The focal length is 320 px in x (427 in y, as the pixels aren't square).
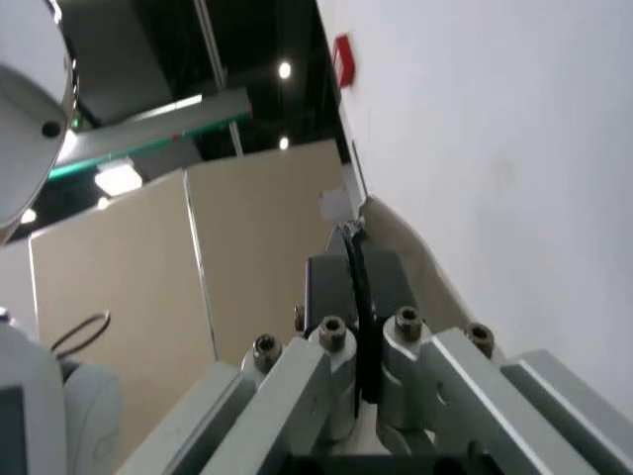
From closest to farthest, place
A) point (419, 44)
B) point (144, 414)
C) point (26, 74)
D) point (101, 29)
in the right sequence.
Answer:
1. point (26, 74)
2. point (419, 44)
3. point (144, 414)
4. point (101, 29)

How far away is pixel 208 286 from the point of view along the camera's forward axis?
2375mm

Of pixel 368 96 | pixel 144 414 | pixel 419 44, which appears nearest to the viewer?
pixel 419 44

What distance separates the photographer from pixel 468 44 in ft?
1.57

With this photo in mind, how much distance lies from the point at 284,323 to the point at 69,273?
164.1 centimetres

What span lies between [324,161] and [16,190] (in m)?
2.59

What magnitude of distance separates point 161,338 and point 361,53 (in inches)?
82.89

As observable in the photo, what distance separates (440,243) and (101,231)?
101.67 inches

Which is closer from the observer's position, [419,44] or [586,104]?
[586,104]

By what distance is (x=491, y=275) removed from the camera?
1.789 feet

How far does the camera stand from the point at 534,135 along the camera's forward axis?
402 millimetres

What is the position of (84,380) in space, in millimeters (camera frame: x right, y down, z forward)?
(-281, 130, 392)

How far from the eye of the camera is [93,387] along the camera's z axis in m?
0.39

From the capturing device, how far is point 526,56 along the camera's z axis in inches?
15.27

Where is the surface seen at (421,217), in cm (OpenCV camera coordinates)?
(25.1, -3.9, 73.7)

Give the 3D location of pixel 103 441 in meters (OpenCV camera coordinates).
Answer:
(-0.263, 0.190, 0.399)

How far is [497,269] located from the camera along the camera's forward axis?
0.53 meters

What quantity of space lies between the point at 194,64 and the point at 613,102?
464.7 cm

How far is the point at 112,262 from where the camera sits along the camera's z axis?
2.40m

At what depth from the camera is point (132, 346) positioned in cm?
230.3

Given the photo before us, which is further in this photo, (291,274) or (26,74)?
(291,274)

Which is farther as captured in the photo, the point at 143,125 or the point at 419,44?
the point at 143,125

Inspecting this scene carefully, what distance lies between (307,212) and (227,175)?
2.214 feet
